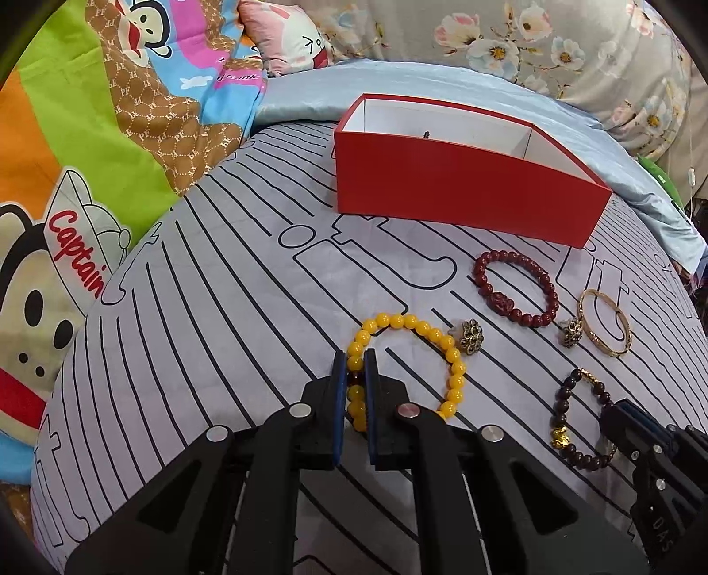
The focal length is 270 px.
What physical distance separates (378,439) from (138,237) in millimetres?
265

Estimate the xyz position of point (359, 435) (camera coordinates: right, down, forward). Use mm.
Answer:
(2, 64, 106)

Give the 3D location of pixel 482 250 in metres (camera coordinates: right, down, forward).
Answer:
(0.092, -0.027, 0.178)

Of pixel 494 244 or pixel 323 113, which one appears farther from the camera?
pixel 323 113

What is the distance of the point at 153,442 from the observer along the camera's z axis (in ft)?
0.304

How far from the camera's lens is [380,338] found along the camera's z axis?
0.136 m

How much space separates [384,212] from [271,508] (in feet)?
0.623

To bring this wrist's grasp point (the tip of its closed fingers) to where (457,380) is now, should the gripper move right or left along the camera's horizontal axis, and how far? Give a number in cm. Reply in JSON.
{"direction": "right", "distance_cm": 4.9}

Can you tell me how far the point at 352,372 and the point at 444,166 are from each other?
13.8 centimetres

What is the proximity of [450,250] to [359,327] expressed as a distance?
0.086 metres

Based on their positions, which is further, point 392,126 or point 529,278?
point 392,126

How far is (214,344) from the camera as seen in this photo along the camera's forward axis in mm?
131

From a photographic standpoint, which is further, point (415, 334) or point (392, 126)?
point (392, 126)

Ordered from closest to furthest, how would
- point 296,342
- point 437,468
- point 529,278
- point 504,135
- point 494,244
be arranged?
point 437,468
point 296,342
point 529,278
point 494,244
point 504,135

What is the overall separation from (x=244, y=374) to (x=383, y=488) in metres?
0.084

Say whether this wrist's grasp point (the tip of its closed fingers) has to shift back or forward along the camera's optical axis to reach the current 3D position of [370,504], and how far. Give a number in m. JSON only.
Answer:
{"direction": "back", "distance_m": 0.046}

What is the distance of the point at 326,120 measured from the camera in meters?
0.368

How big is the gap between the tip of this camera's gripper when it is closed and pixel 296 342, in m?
0.030

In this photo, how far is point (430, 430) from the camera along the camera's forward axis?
63mm

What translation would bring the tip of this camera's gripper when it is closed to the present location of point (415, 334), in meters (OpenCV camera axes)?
(0.032, -0.011, 0.007)

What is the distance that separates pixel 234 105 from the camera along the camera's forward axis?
0.333 metres

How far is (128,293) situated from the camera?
0.152 meters

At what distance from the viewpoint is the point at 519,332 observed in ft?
0.449

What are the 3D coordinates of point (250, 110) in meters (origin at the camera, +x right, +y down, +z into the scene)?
(-0.163, -0.279, 0.341)

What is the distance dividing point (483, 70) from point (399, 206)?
3.622 ft

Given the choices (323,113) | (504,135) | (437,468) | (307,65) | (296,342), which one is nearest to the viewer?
(437,468)

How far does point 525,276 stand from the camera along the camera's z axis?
163 mm
